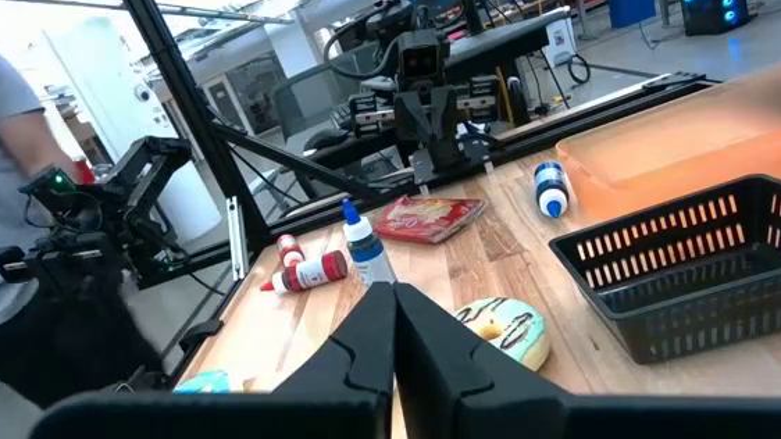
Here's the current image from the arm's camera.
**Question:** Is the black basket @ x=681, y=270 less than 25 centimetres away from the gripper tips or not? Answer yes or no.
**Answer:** no

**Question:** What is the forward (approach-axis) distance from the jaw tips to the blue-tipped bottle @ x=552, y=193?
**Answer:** Approx. 37.8 centimetres.

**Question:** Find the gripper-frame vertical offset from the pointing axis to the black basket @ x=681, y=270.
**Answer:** Down by 9.7 centimetres.

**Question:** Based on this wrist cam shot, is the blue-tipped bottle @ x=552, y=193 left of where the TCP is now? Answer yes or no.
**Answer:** no

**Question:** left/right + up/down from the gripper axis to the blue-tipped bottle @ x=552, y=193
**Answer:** Right by 20.9 centimetres and down by 8.6 centimetres.

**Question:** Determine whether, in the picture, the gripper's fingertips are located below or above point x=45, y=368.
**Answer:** Above.

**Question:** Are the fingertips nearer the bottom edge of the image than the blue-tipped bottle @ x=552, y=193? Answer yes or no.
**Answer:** Yes.

